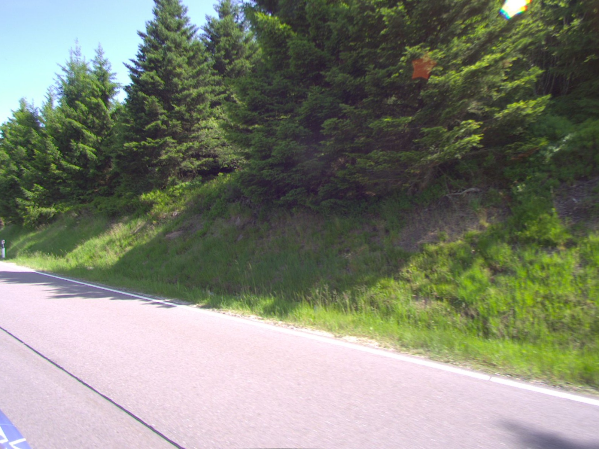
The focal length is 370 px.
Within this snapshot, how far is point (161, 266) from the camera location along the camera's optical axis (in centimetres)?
1287

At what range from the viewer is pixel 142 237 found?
16.3 metres

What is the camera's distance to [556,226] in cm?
681

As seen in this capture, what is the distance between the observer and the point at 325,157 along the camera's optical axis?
1165 centimetres

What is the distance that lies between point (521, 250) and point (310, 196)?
5434 mm

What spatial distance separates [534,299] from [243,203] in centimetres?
960

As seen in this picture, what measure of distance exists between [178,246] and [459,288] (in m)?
9.83

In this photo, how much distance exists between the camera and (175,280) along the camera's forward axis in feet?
38.0

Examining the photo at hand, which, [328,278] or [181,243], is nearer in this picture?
[328,278]

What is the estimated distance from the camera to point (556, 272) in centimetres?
619

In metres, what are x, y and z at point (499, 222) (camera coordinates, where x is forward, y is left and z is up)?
(7.72, -4.03, 0.03)

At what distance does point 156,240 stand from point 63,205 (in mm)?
17773

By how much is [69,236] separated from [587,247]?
79.5 feet

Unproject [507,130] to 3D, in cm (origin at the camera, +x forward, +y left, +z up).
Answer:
(797, -432, 191)

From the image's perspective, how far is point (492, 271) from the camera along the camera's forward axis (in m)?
6.82

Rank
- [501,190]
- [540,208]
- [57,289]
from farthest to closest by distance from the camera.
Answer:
[57,289], [501,190], [540,208]

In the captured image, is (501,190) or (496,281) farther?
(501,190)

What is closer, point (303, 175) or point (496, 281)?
point (496, 281)

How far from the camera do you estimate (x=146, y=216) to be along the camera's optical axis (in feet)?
59.8

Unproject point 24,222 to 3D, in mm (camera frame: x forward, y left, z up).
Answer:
(27405, 20814, 110)

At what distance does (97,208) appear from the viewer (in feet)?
78.0

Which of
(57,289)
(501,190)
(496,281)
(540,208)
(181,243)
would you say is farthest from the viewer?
(181,243)

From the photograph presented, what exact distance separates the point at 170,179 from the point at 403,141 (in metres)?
13.1
